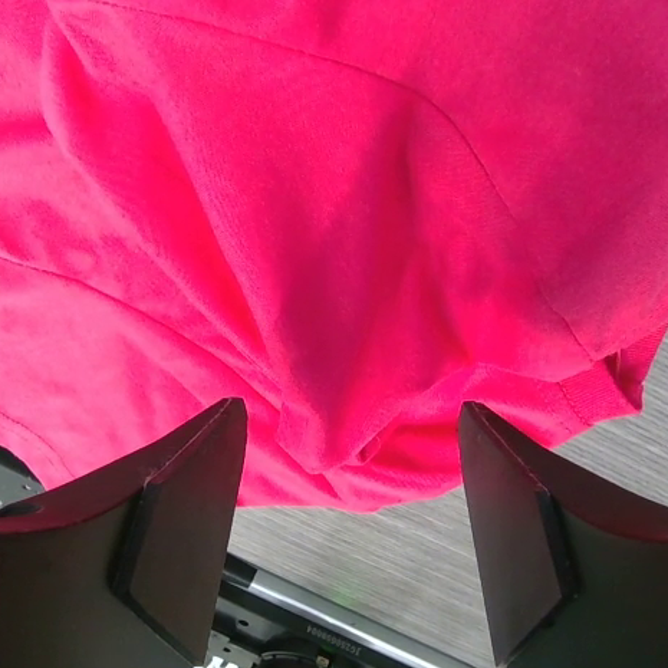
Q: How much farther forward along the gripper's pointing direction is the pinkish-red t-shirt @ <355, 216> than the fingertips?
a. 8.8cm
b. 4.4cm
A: b. 4.4cm
